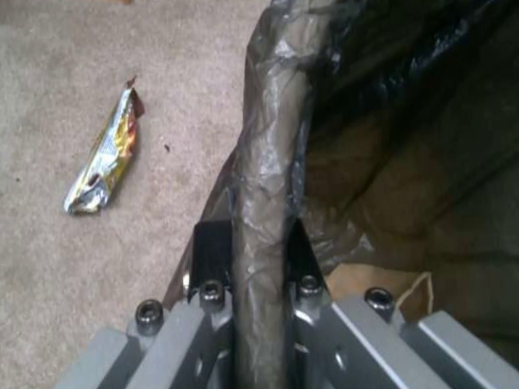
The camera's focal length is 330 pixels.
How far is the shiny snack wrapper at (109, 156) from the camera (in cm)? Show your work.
Physical size ≈ 18.4 cm
Endpoints: (80, 212), (140, 100)
Size in the image = √((140 − 80)² + (212 − 100)²) = 127 px
Depth = focal length × physical size ÷ size in the image = 330 × 18.4 ÷ 127 = 47.8 cm
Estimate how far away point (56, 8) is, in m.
0.697
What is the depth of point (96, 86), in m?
0.583
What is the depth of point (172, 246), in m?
0.435
